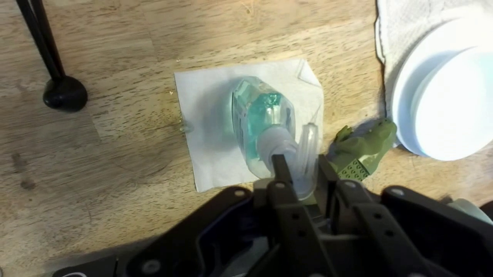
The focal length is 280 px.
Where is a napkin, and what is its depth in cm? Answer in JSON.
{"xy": [204, 85], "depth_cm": 30.3}
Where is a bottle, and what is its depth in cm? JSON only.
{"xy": [262, 110], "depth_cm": 20.2}
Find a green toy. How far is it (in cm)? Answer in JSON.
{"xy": [360, 151], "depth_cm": 32.2}
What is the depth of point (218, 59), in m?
0.299
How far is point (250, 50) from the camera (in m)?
0.303
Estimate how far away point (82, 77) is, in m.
0.278
